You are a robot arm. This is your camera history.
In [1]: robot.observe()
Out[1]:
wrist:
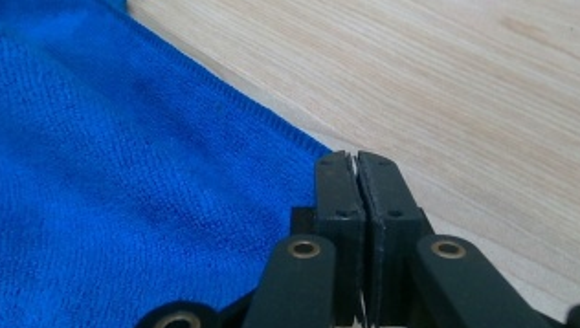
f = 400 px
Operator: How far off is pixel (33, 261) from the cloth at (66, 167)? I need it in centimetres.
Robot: About 4.1 cm.
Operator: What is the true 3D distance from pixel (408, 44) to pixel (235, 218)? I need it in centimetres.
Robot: Around 11.4 cm, point to point.
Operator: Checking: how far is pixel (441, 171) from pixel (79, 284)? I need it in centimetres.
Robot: Around 13.0 cm, point to point.
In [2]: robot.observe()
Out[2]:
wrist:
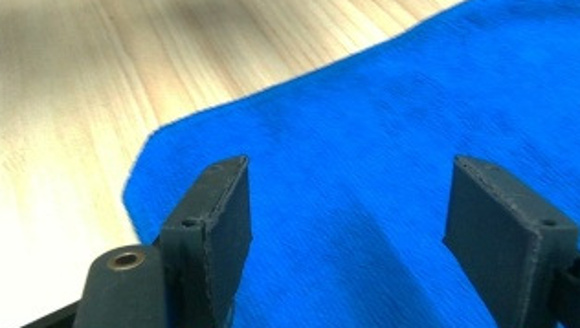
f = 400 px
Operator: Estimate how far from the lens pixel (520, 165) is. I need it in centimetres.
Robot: Roughly 15.8 cm.
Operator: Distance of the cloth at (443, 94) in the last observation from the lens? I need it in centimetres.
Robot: Approximately 18.0 cm.
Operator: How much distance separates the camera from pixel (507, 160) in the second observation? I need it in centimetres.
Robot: 16.0 cm.
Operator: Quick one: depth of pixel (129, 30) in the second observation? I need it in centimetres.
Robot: I'd say 22.5 cm.
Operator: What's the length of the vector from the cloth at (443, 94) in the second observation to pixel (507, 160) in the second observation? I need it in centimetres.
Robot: 4.2 cm or so.
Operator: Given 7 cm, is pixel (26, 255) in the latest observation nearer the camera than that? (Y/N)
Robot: N
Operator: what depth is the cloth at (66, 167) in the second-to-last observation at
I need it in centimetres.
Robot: It's 16.4 cm away.
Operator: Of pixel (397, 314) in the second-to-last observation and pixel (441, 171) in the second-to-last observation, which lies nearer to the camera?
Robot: Pixel (397, 314) in the second-to-last observation, it seems.
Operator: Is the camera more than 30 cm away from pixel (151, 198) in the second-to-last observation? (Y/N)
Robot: N
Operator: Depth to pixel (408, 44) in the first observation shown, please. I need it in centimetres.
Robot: Around 18.1 cm.
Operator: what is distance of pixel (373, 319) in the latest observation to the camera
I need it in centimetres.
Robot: I'd estimate 13.4 cm.
